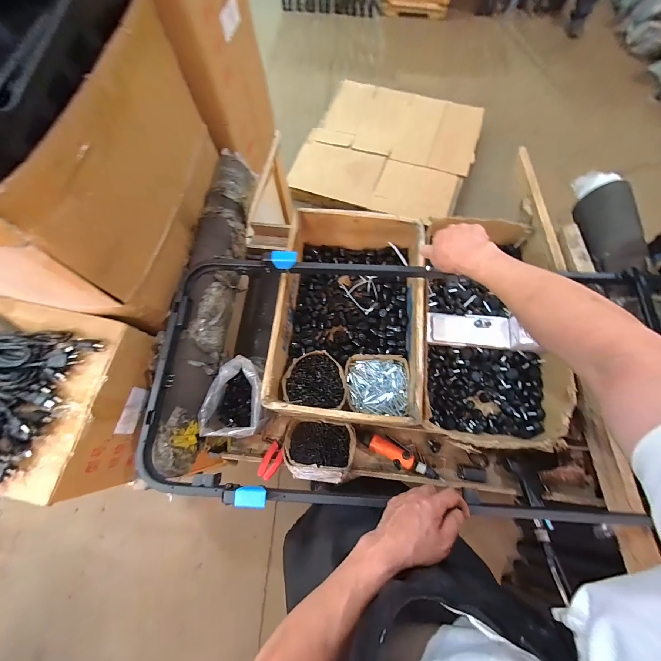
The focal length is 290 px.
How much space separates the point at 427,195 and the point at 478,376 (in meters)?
1.333

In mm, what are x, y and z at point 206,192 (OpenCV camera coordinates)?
(-334, -372, 782)

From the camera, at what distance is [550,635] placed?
24.5cm

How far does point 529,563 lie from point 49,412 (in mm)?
1667

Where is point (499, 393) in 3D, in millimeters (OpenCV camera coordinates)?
(435, 162, 748)

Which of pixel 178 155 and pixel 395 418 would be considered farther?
pixel 178 155

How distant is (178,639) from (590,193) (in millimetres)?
2211

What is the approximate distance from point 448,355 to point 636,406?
1.464 feet

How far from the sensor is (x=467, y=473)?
74.0cm

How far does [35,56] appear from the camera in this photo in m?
0.364

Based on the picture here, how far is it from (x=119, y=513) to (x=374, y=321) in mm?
1491

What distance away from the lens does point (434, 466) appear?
0.767 meters

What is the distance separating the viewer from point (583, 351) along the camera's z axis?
33.2cm

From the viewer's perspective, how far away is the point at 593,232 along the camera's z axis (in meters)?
0.792

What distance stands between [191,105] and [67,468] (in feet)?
2.669

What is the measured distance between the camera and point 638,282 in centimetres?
62.7

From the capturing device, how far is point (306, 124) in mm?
2196

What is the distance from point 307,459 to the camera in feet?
2.347

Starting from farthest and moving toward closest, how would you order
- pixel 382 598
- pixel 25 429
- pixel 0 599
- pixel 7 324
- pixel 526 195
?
pixel 0 599, pixel 526 195, pixel 7 324, pixel 25 429, pixel 382 598

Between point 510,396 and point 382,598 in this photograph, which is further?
point 510,396

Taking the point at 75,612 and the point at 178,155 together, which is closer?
the point at 178,155

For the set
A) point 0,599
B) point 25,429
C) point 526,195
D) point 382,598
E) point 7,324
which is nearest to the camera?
point 382,598

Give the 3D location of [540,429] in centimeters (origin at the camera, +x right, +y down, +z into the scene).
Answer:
(49.9, 23.6, 68.7)
